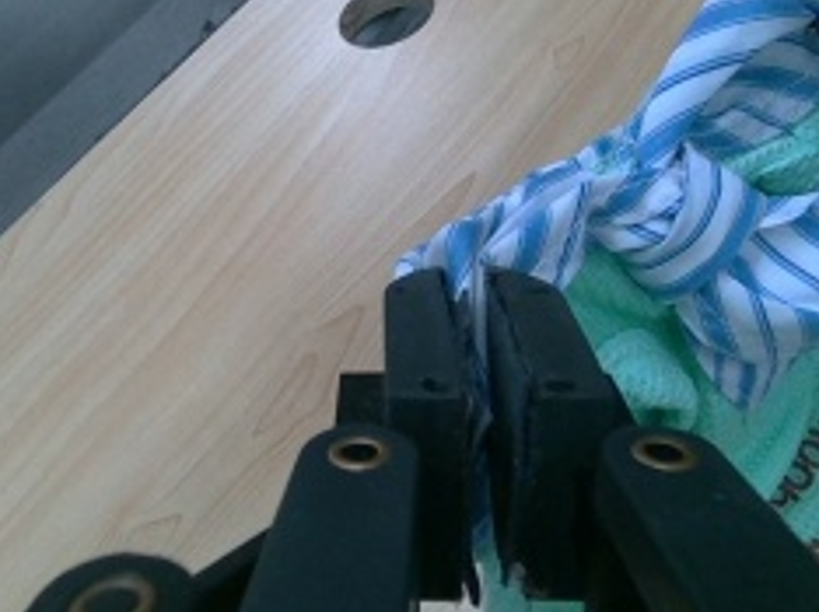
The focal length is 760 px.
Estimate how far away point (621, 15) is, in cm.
32.7
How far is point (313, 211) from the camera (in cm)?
32.0
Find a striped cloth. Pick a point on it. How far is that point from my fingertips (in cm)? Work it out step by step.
Where the fingertips would meet: at (453, 341), depth ≈ 11.4 cm
Striped cloth: at (778, 271), depth ≈ 12.0 cm
Ahead = object depth - fingertip depth = 12.0 - 11.4 = 0.6 cm
Right of the fingertips ≈ 5.2 cm
Down from the fingertips ≈ -1.1 cm
Distance = √(ahead² + right² + down²) = √(0.6² + 5.2² + (-1.1)²) = 5.3 cm
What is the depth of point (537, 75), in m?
0.324
